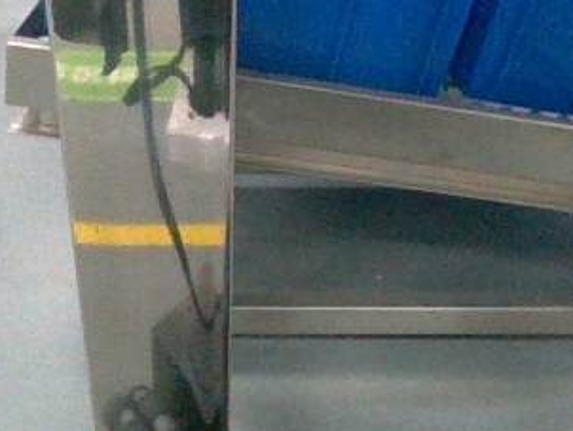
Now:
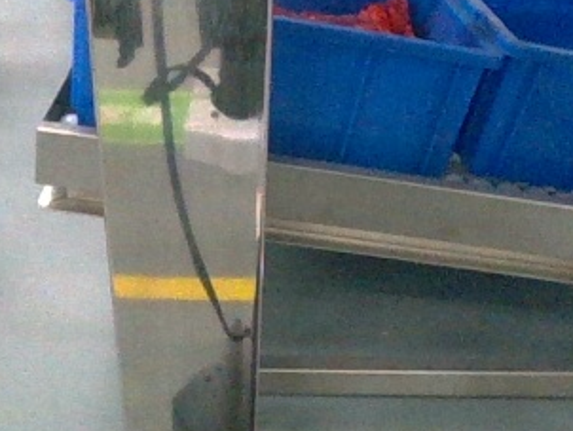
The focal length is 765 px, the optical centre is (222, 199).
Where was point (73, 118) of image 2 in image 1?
[46, 38]
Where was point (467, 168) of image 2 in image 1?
[464, 88]
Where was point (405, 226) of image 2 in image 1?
[398, 151]
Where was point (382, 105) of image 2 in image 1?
[373, 19]
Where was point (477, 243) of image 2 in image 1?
[474, 169]
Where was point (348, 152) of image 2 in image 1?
[337, 73]
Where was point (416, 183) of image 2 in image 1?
[410, 102]
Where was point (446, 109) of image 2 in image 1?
[441, 24]
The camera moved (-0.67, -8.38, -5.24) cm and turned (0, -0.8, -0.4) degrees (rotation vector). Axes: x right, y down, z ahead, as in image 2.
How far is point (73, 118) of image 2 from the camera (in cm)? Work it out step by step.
Match in image 1: (46, 38)
Lens distortion: small
Without the rotation = (46, 38) rotated by (0, 0.8, 0.4) degrees = (58, 37)
Disparity in y = 37 - 118 = -81 px
Pixels from centre = 37 - 199 = -162 px
Depth = (focal length × move down - pixels from centre × move ahead) / disparity = (765 × (-8.38) - (-162) × (-5.24)) / (-81) = (-6410.7 - 848.88) / (-81) = -7259.58 / (-81) = 89.6 cm
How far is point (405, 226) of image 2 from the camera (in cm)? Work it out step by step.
Match in image 1: (398, 151)
Lens distortion: small
Without the rotation = (398, 151) rotated by (0, 0.8, 0.4) degrees = (410, 152)
Disparity in y = 152 - 226 = -74 px
Pixels from centre = 152 - 199 = -47 px
Depth = (focal length × move down - pixels from centre × move ahead) / disparity = (765 × (-8.38) - (-47) × (-5.24)) / (-74) = (-6410.7 - 246.28) / (-74) = -6656.98 / (-74) = 90.0 cm
